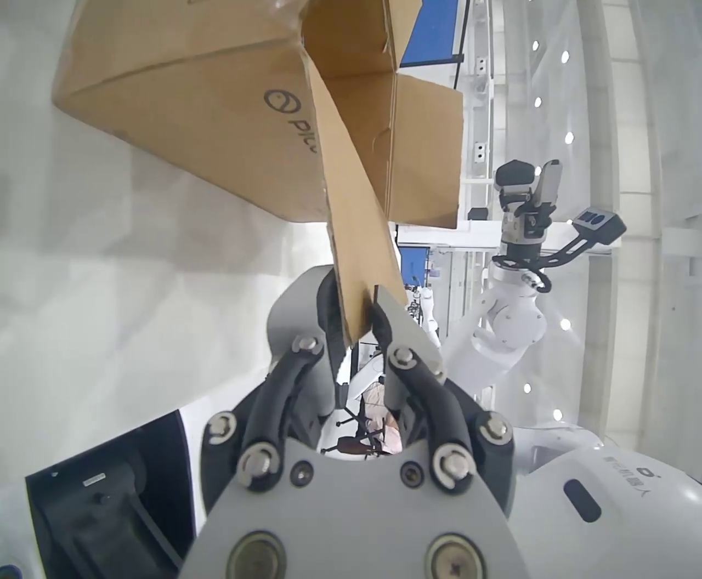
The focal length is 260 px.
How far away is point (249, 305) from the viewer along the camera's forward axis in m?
0.340

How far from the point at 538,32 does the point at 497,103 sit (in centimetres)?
147.9

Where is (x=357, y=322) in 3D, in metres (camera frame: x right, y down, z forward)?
(0.000, 0.015, 0.118)

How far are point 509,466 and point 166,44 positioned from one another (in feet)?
0.648

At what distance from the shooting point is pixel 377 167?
15.16 inches

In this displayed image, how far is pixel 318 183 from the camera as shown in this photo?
232 millimetres

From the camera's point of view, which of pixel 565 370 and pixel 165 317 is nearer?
pixel 165 317

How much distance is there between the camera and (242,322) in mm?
328

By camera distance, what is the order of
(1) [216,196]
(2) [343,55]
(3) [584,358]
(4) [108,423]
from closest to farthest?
(4) [108,423] → (1) [216,196] → (2) [343,55] → (3) [584,358]

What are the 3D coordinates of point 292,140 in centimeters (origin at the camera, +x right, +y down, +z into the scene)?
(-4.2, -9.6, 16.6)

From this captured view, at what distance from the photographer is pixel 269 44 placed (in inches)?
3.90

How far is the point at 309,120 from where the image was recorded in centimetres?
14.3

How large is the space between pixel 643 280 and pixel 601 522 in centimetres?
528.1

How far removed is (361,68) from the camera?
367 mm

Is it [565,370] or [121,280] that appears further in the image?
[565,370]

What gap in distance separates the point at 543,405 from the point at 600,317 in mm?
2410

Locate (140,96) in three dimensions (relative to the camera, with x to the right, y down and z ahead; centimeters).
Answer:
(-11.7, -10.3, 13.0)

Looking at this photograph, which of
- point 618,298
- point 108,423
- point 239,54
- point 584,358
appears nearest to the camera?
point 239,54

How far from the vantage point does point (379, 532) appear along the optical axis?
4.9cm

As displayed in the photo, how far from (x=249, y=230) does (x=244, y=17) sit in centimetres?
25.5

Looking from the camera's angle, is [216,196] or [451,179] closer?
[216,196]

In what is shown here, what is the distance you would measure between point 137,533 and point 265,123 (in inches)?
30.35

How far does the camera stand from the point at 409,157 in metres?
0.388
